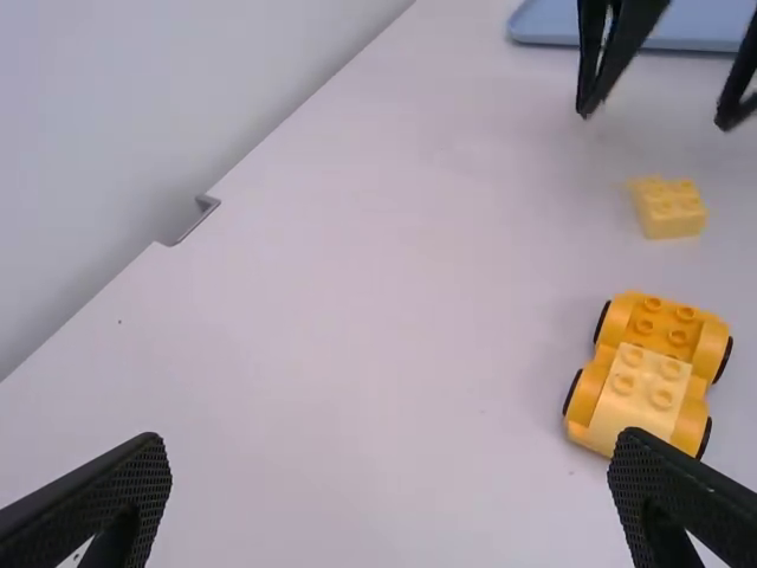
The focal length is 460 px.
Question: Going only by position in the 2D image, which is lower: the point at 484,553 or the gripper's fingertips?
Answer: the point at 484,553

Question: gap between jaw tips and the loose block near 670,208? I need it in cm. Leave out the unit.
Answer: 28.2

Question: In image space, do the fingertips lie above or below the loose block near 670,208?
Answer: below

